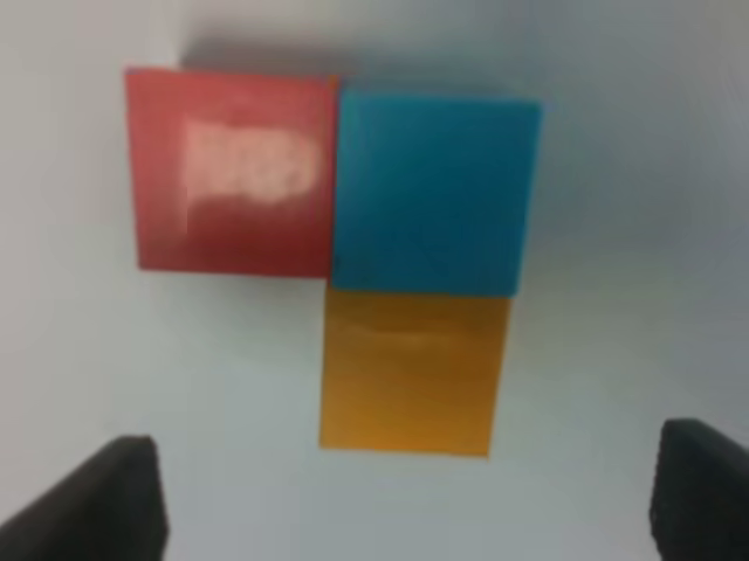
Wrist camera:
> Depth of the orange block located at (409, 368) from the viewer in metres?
Around 0.156 m
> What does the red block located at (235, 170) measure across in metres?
Around 0.040 m
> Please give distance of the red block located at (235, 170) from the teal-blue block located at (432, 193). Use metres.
Around 0.039 m
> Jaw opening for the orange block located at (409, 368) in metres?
Around 0.039 m
